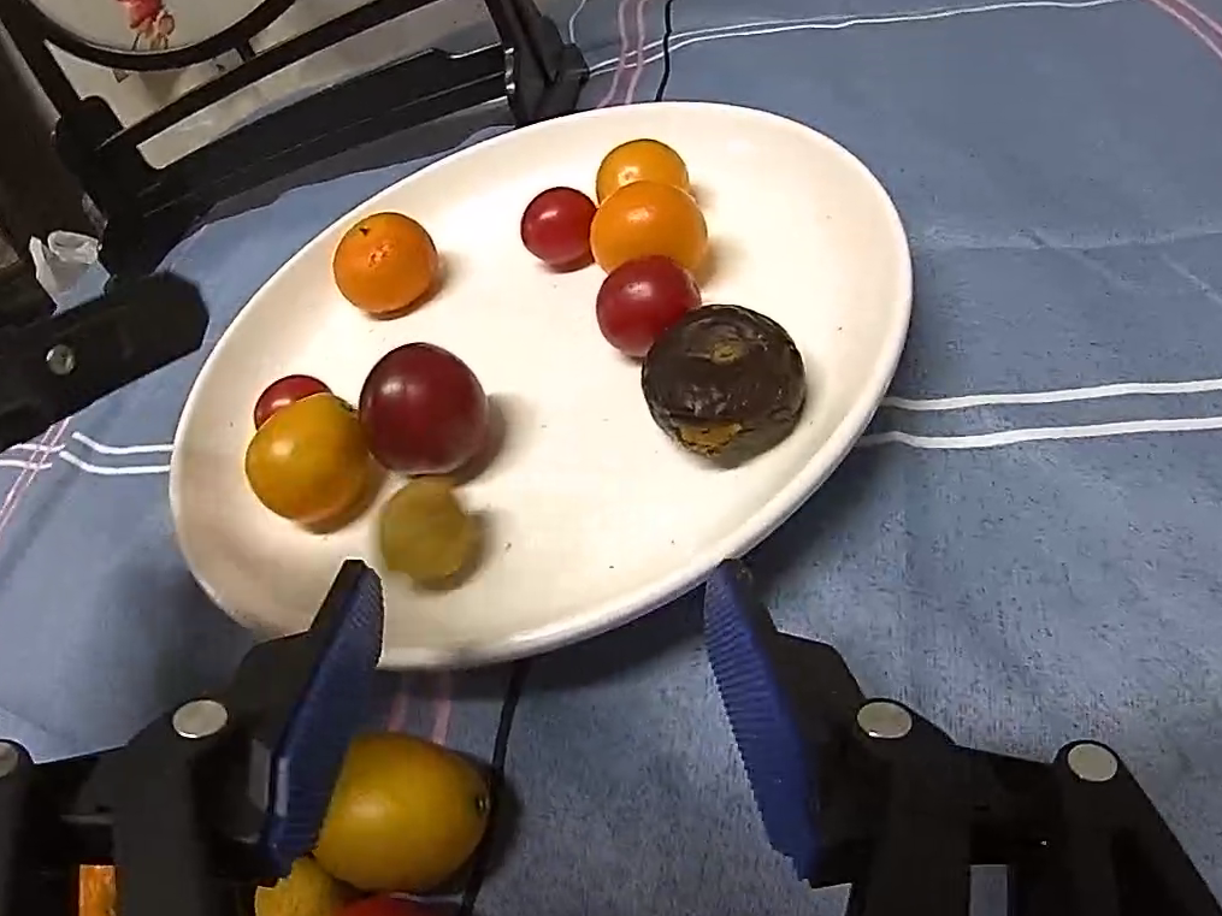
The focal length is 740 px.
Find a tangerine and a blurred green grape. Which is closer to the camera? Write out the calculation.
Tangerine: at (387, 259), depth ~ 29.0 cm
Blurred green grape: at (425, 530), depth ~ 18.6 cm
Depths: 18.6 < 29.0
Answer: blurred green grape
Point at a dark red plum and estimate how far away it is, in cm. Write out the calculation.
Pixel: (423, 407)
Edges: (402, 347), (447, 474)
Apparent span = sqrt((447 - 402)**2 + (474 - 347)**2) = 135 px
True span ~ 3.9 cm
Distance from the camera = focal length * true span / apparent span = 740 * 3.9 / 135 = 21.4 cm
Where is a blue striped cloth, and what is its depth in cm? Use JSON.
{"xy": [1145, 244], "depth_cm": 18.5}
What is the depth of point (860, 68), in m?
0.333
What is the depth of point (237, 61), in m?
0.414
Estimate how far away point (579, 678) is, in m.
0.168
